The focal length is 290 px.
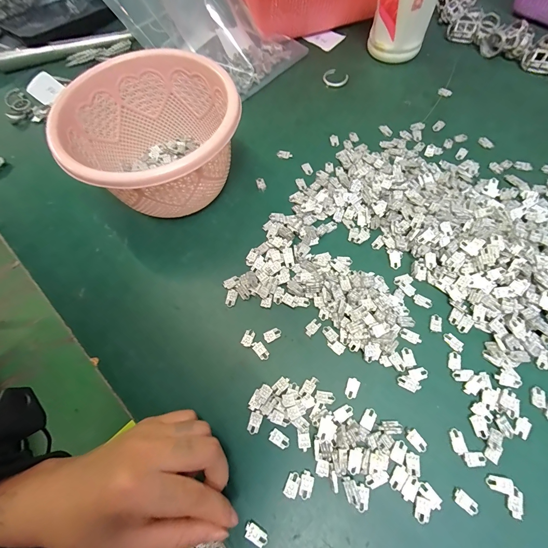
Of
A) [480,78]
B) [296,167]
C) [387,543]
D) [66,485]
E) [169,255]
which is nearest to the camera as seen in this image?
[66,485]

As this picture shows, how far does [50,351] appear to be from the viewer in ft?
3.385

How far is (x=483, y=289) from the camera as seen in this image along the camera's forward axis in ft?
0.799

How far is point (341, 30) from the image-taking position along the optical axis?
16.28 inches

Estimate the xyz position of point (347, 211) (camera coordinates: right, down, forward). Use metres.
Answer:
(0.071, -0.060, 0.282)

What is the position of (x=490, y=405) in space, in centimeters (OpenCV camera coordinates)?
(15.5, 9.4, 21.1)

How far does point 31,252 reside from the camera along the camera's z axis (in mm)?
288

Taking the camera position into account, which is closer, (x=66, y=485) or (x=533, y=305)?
(x=66, y=485)

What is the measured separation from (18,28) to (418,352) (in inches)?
28.76

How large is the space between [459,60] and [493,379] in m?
0.392

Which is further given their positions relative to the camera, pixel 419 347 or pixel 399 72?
pixel 399 72

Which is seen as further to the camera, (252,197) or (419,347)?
(252,197)

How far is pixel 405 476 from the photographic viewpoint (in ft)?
0.644

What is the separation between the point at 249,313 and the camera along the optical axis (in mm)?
251

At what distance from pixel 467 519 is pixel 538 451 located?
6.9cm

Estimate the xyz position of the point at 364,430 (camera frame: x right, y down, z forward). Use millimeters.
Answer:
(64, 110, 206)

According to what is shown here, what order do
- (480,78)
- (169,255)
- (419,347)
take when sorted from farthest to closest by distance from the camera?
(480,78) → (169,255) → (419,347)

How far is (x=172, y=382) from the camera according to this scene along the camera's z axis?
23.2 cm

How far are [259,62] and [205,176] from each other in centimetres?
22.8

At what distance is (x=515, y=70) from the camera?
36.2cm

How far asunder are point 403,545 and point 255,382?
13.6 cm

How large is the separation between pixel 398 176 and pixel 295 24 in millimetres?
277

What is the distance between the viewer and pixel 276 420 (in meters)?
0.214
